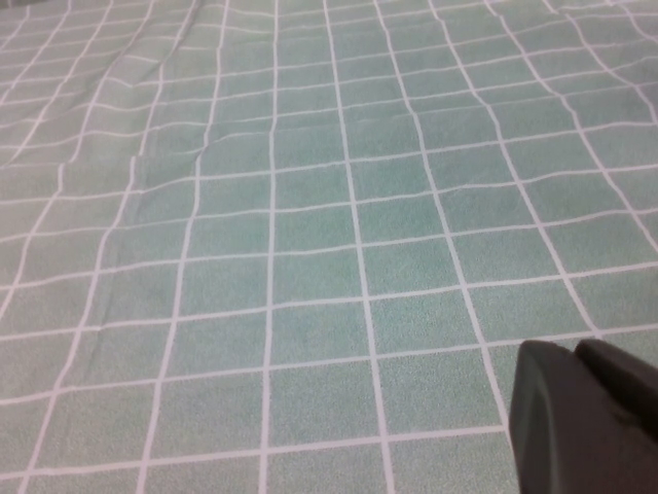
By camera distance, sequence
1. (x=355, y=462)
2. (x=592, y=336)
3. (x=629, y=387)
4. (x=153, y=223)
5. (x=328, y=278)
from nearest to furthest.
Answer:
(x=629, y=387) → (x=355, y=462) → (x=592, y=336) → (x=328, y=278) → (x=153, y=223)

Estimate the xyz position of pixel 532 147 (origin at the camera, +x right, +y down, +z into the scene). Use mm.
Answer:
(127, -67, 383)

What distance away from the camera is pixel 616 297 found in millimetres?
286

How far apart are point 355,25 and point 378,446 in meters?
0.432

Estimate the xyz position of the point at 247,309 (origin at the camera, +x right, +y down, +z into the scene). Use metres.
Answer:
(-0.039, 0.027, 0.311)

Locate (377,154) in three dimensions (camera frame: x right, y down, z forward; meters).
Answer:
(0.034, -0.065, 0.401)

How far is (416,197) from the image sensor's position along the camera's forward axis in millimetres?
363

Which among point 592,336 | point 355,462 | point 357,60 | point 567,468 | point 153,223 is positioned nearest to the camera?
point 567,468

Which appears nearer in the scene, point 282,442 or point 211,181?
point 282,442

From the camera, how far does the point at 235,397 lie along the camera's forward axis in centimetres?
27.2

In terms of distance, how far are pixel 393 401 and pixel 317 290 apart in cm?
7.7

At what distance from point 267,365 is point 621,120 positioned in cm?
27.1

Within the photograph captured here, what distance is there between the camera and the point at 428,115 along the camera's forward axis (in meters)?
0.428

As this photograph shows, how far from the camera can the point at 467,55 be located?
0.494m

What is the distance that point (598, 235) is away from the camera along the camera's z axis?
1.047ft

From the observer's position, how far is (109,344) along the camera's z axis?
30.6 centimetres

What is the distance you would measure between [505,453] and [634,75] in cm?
31.5

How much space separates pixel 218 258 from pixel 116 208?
0.306ft

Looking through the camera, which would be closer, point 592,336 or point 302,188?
point 592,336

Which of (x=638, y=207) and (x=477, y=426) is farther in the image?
(x=638, y=207)

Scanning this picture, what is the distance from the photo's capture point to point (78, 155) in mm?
447

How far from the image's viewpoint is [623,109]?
1.307 feet

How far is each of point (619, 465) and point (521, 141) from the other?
0.346 m
